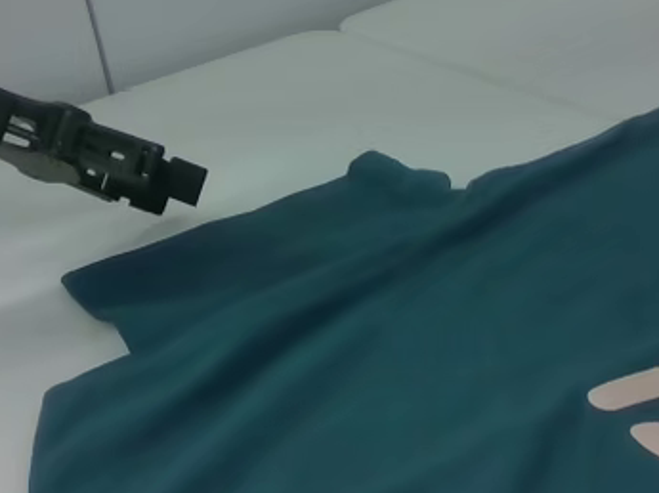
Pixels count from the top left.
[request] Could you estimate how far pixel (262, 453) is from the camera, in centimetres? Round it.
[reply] around 42 centimetres
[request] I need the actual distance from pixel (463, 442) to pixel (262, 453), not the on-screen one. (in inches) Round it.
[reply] around 3 inches
